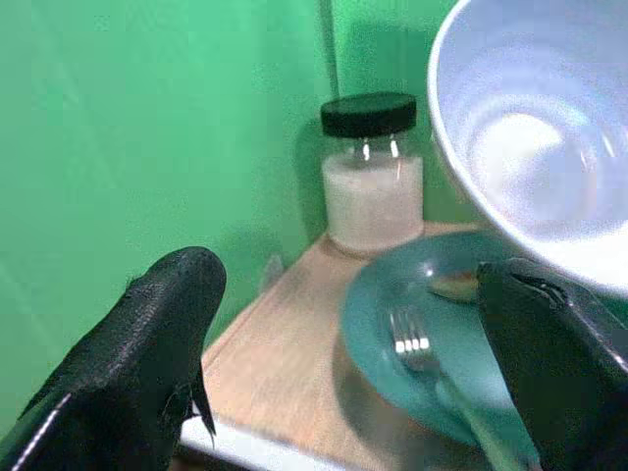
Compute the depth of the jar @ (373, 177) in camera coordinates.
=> 40.1 cm
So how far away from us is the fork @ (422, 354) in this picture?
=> 28.0 cm
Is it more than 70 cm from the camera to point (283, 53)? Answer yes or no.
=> no
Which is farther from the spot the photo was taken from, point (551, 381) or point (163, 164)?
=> point (163, 164)
